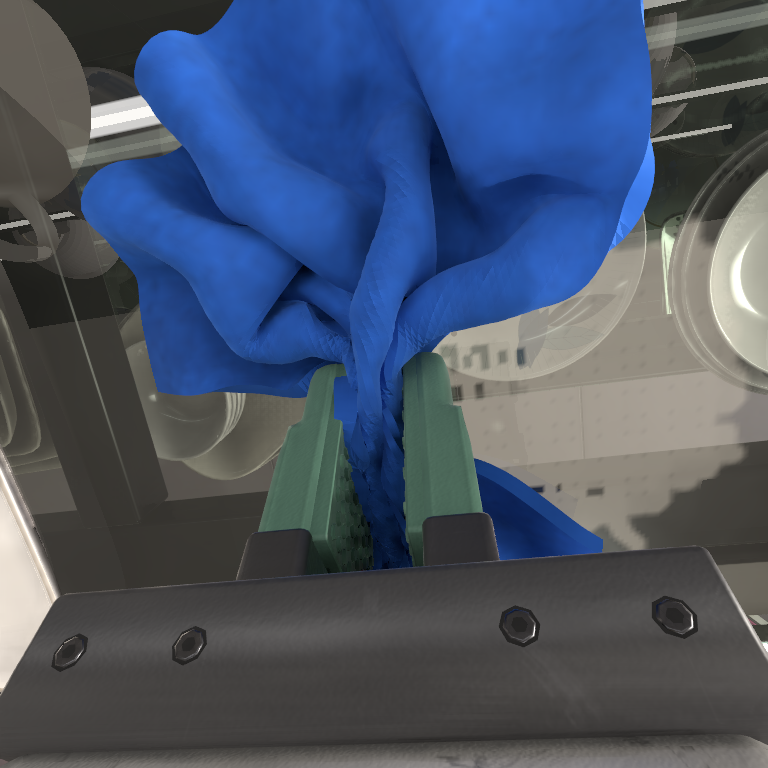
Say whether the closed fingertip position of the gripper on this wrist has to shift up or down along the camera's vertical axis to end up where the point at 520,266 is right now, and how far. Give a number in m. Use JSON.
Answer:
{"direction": "up", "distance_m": 0.031}

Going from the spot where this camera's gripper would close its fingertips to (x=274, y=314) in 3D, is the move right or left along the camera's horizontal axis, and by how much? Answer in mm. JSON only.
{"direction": "left", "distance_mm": 29}

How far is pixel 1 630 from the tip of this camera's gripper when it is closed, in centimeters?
16.7

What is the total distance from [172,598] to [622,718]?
5.9 cm

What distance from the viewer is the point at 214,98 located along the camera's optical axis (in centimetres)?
10.0

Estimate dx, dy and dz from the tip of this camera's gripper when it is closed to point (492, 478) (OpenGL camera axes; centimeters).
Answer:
(3.0, -2.0, -0.4)

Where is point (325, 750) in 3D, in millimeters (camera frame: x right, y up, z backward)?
(-7, -41, -52)

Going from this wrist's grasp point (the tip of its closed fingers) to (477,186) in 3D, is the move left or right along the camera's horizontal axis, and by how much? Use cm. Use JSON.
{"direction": "right", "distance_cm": 2.0}

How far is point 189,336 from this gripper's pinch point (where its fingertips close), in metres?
0.06

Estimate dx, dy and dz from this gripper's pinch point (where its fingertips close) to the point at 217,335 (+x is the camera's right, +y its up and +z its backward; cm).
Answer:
(-4.9, 2.2, -0.2)

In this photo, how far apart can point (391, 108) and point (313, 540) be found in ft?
0.33

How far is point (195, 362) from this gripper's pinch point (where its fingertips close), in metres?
0.06

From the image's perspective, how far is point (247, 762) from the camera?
52 millimetres

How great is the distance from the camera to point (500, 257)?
0.10 metres

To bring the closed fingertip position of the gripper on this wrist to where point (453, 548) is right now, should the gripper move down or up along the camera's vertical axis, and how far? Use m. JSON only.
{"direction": "down", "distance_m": 0.018}

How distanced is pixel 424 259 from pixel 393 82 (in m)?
0.05

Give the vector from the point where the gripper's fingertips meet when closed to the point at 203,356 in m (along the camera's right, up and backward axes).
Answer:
(-0.053, 0.016, 0.000)

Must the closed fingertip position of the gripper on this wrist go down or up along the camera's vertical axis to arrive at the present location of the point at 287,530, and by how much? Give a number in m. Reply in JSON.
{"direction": "down", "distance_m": 0.018}

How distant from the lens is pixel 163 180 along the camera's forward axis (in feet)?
0.38

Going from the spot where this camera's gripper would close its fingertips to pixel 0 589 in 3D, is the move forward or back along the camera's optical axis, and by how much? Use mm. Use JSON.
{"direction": "forward", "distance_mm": 34}
